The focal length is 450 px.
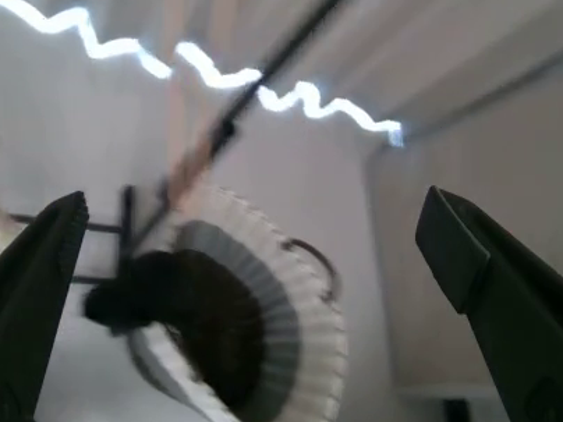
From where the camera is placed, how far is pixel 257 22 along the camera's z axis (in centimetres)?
109.1

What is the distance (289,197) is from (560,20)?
798 mm

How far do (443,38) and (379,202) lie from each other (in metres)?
0.634

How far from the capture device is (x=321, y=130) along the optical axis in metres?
1.565

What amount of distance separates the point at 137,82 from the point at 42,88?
0.263 meters

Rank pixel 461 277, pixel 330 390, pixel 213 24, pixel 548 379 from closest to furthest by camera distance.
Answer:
pixel 548 379
pixel 461 277
pixel 330 390
pixel 213 24

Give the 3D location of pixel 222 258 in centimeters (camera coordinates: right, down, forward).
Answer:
(-14.4, 11.2, 107.9)

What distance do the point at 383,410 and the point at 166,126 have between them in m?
1.117

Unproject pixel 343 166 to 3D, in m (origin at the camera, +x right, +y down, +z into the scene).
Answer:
(0.207, -0.155, 1.597)

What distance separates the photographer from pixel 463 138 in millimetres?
1405

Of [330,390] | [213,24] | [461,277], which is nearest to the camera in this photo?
[461,277]

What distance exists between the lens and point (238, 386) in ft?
3.603

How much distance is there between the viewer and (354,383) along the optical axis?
56.92 inches

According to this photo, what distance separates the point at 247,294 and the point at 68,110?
691 millimetres

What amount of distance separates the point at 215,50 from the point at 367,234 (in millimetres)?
795

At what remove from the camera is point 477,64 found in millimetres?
1202

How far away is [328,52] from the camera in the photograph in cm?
117.2

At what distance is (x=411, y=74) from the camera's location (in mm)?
1245

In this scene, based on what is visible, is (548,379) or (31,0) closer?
(548,379)

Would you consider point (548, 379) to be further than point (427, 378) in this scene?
No

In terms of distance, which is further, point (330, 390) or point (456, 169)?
point (456, 169)

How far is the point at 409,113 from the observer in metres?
1.422

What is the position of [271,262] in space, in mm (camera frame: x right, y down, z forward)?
(-25, 111, 992)
